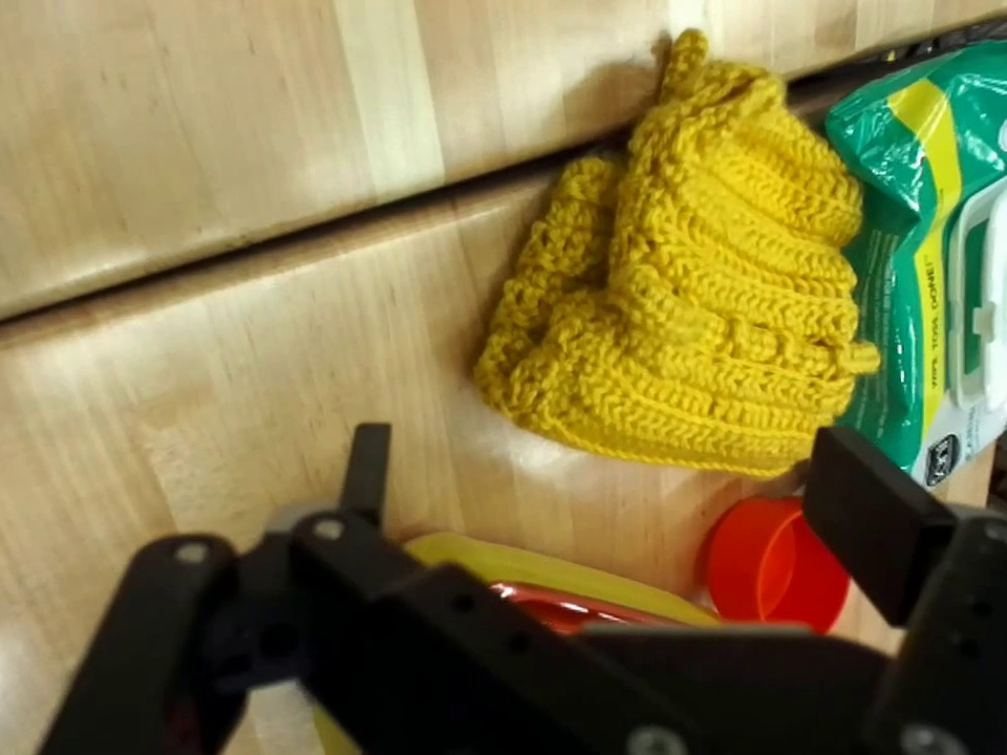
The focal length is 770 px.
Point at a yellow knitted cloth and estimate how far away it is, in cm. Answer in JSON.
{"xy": [672, 358], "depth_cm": 27.7}
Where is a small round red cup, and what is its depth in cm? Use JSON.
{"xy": [780, 596], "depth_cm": 41.2}
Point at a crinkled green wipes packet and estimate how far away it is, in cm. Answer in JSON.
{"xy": [952, 132], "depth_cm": 33.3}
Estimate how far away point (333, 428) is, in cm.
28.4
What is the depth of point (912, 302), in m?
0.34
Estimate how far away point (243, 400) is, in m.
0.26
